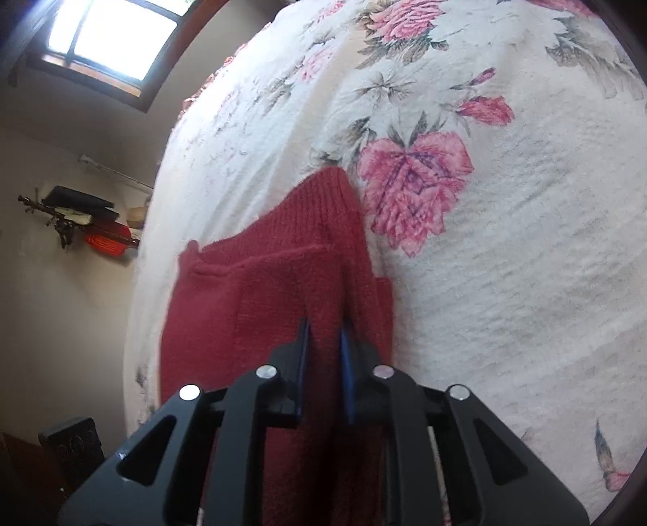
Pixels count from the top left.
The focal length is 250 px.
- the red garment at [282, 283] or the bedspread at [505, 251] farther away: red garment
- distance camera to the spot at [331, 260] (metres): 0.124
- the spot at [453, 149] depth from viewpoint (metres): 0.116
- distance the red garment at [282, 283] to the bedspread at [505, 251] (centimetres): 11.4
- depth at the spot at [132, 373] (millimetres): 476
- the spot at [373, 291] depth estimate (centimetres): 11.7
